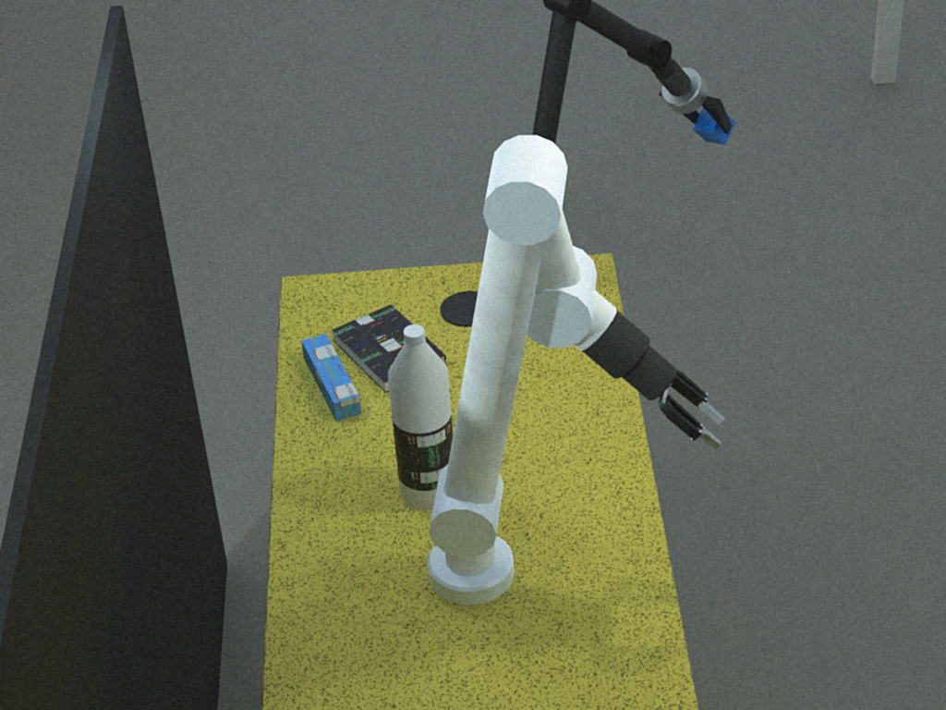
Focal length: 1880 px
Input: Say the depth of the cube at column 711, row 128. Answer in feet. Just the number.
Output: 11.0
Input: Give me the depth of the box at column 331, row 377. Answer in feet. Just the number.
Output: 10.0
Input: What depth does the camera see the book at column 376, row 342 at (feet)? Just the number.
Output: 10.3
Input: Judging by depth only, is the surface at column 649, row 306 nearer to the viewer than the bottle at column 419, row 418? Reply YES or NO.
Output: NO.
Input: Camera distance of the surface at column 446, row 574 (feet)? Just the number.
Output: 8.8
